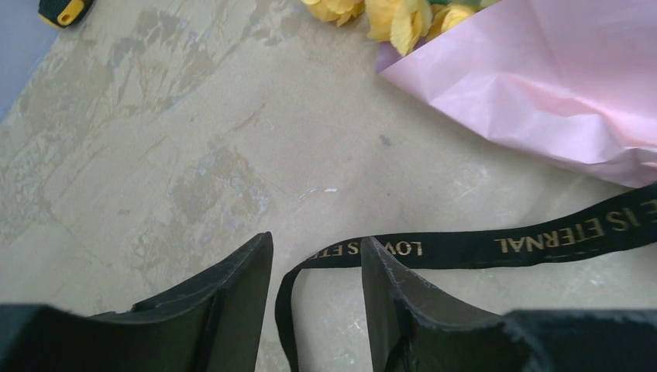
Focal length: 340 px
Would nudging the camera rightward bring the black ribbon at pixel (x=614, y=226) closer to the middle of the view?
Yes
If the robot shifts sideways to the camera's right, does it go away from or toward the black ribbon at pixel (x=614, y=226)?
Toward
After turning this image 90 degrees to the right, is the pink wrap at pixel (x=539, y=73) in the top or bottom half?
Bottom
